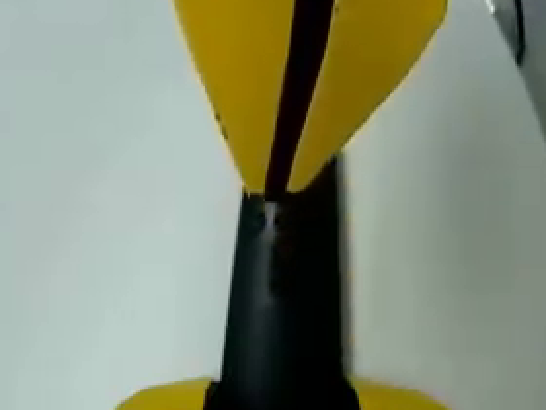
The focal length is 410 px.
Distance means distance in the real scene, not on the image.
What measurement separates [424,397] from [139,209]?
13.7 centimetres

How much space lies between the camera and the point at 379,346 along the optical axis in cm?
13.6

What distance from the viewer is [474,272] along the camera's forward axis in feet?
0.483

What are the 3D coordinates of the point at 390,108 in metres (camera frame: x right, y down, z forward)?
(0.060, -0.049, 0.202)

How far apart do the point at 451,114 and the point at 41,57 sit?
0.283m

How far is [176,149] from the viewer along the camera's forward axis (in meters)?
0.196

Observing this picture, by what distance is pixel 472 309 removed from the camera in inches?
5.47

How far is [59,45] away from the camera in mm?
271

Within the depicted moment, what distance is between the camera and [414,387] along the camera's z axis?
4.95 inches

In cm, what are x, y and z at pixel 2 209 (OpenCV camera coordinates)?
(-14.0, 0.5, 18.2)

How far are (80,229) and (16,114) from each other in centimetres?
11.6

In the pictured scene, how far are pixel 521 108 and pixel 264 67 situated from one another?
0.194 meters

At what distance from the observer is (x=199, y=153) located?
0.193 metres

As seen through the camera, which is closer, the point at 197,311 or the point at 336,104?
the point at 336,104

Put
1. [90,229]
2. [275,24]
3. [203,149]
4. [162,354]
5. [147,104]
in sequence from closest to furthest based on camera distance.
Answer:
1. [275,24]
2. [162,354]
3. [90,229]
4. [203,149]
5. [147,104]

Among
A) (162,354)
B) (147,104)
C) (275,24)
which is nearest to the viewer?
(275,24)

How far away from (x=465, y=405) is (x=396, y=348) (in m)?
0.033

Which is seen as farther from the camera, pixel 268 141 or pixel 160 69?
pixel 160 69

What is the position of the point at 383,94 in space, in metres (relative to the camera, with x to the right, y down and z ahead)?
(0.019, -0.019, 0.069)

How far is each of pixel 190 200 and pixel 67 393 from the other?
0.097m

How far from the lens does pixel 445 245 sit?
0.510ft

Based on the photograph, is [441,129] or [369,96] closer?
[369,96]

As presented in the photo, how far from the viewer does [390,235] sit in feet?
0.526
